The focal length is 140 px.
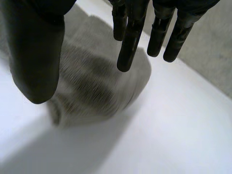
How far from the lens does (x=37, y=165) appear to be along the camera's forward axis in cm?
21.6

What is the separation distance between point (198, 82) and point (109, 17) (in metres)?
0.47

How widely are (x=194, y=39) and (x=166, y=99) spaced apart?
0.34 m

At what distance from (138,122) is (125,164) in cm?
10.1

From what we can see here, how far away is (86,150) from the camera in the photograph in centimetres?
25.6

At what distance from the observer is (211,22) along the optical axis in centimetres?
55.9

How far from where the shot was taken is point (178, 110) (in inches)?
16.94

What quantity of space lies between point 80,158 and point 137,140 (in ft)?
0.41

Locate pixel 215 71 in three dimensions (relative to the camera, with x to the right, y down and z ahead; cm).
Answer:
(43.2, -6.4, 60.8)

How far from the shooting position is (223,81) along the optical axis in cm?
60.6

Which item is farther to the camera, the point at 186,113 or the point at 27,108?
the point at 186,113

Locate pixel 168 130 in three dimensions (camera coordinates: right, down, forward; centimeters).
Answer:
(13.6, 11.4, 36.4)

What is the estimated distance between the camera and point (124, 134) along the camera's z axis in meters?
0.31

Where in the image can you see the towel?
(94, 83)

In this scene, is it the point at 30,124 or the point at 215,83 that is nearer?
the point at 30,124

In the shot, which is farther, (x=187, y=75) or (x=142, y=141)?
(x=187, y=75)

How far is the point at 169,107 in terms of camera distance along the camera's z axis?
423 millimetres

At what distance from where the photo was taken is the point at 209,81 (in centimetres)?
63.4
